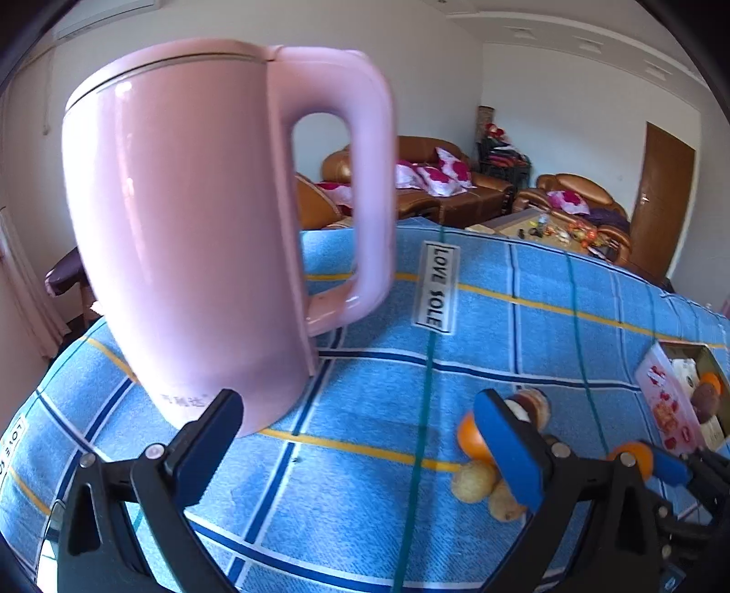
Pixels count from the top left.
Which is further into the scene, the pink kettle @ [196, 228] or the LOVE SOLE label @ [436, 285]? LOVE SOLE label
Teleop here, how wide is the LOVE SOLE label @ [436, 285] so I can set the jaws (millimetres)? 37
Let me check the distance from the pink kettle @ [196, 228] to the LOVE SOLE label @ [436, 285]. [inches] 8
